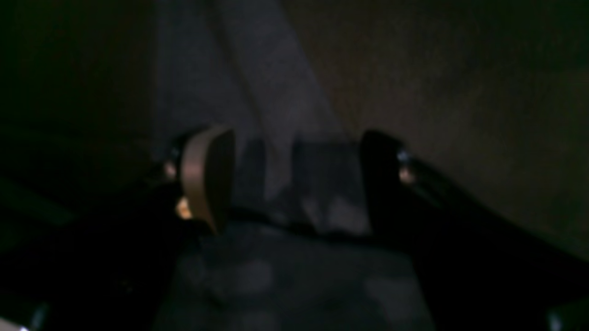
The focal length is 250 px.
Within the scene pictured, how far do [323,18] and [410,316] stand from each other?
204 mm

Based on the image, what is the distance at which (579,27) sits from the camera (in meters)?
0.133

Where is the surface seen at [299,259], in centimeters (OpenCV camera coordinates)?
(0.3, 6.0, 16.1)

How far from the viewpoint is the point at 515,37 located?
138 millimetres

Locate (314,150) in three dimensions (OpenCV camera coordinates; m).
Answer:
(0.012, -0.010, 0.164)

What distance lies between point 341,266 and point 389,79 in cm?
11.9

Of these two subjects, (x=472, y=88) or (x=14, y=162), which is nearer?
(x=472, y=88)

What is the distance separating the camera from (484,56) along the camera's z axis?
0.464 feet

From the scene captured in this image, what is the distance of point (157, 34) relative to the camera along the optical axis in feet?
0.546

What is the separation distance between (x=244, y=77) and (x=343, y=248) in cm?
12.6

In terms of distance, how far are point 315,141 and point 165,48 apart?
0.117 metres

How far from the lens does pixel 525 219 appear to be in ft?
0.500

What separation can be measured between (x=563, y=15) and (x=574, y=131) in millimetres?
64

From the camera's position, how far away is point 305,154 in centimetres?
16.6

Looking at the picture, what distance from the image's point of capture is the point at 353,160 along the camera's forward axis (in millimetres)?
162

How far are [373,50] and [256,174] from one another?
0.107 meters

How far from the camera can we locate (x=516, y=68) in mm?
140

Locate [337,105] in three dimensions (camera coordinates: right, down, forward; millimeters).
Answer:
(26, -38, 158)

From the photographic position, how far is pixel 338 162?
16.3 centimetres
